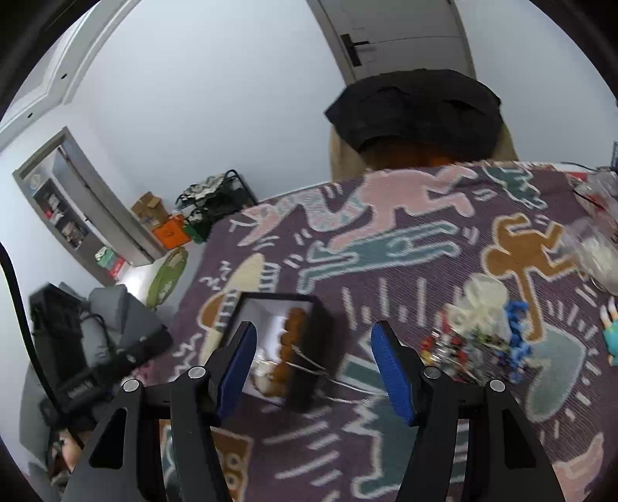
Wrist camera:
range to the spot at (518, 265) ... 8 in
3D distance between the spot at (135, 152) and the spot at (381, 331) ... 99 in
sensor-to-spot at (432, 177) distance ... 14 in
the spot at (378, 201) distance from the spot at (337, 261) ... 5 in
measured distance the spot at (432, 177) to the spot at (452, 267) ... 7 in
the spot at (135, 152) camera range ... 63 in
